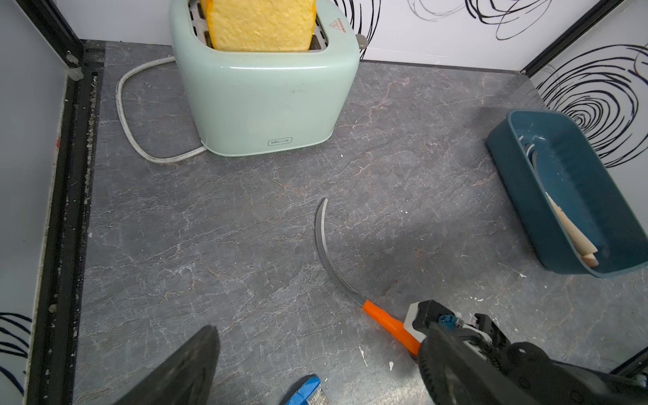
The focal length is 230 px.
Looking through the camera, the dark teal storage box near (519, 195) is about 482mm away.
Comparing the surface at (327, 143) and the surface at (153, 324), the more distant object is the surface at (327, 143).
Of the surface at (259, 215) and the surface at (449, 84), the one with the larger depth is the surface at (449, 84).
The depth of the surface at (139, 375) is 252mm.
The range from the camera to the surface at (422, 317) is 244mm.
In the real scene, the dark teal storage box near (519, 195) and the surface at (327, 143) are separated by 422mm, point to point.
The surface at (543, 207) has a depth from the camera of 435mm.
